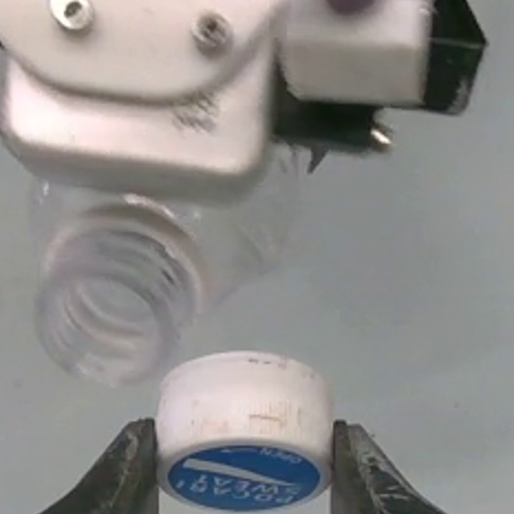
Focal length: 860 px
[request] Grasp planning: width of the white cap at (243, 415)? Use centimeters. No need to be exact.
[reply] 3 cm.
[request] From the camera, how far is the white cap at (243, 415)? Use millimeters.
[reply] 130 mm.
